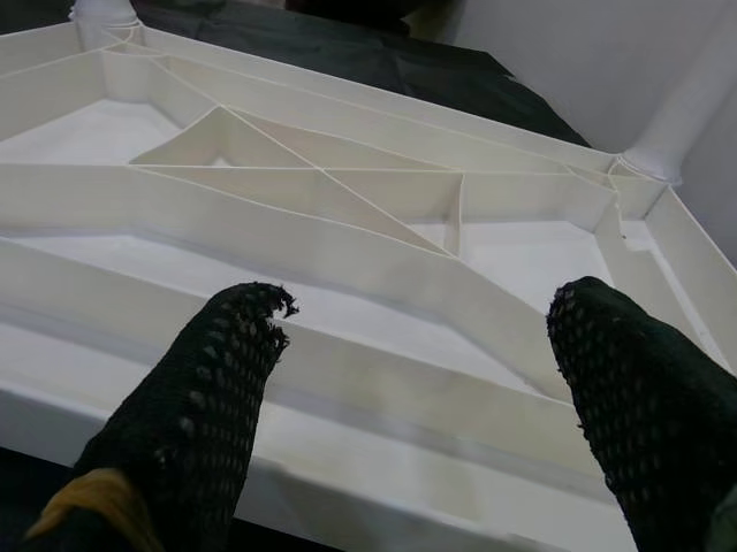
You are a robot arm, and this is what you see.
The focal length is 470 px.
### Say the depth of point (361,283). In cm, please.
It's about 20.6 centimeters away.

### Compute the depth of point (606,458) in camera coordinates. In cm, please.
It's about 7.6 centimeters away.

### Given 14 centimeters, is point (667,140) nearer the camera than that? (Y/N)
N

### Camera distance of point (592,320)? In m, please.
Looks like 0.082 meters.

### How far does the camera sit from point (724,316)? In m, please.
0.227 meters or so.

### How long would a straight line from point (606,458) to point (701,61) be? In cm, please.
Estimated: 34.8 centimeters.

